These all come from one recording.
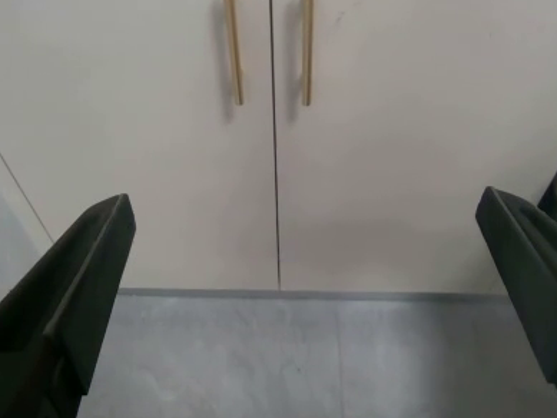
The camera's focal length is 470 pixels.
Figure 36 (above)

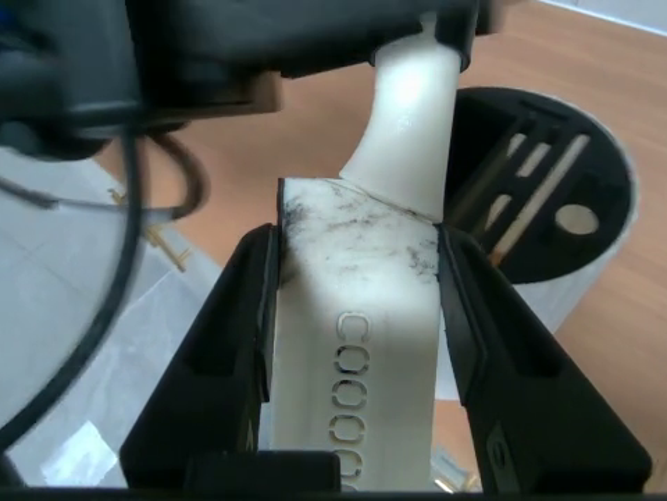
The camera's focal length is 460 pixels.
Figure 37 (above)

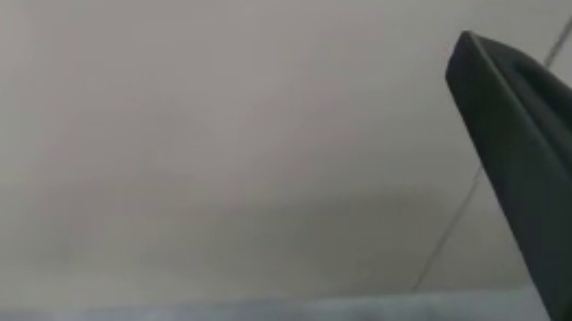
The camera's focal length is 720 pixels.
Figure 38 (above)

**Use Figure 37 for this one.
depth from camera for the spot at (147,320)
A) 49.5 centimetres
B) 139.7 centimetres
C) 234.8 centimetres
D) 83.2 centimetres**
B)

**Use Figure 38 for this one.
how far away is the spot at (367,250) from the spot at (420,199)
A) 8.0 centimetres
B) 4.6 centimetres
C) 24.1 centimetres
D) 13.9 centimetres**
A)

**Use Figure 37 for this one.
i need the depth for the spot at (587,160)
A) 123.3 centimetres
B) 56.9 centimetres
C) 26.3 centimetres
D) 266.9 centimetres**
C)

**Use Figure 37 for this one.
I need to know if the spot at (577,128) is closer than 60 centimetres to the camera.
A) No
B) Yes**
B)

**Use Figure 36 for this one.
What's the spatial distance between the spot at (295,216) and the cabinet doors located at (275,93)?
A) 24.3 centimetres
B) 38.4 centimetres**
A)

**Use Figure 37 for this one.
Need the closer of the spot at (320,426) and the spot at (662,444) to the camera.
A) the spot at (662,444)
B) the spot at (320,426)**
B)

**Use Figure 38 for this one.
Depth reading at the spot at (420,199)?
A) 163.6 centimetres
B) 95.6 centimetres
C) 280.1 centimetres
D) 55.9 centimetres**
D)

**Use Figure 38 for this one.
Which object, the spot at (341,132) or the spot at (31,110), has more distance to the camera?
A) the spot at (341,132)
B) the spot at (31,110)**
A)

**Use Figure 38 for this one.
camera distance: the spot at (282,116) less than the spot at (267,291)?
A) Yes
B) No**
A)

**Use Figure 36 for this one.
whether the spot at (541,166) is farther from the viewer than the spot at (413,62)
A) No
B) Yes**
B)

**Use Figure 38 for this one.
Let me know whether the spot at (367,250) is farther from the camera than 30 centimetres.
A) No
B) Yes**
B)

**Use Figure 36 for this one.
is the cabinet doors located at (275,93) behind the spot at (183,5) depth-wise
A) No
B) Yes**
B)

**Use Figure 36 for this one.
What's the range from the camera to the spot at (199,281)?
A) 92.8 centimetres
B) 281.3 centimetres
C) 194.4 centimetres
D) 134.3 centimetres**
A)

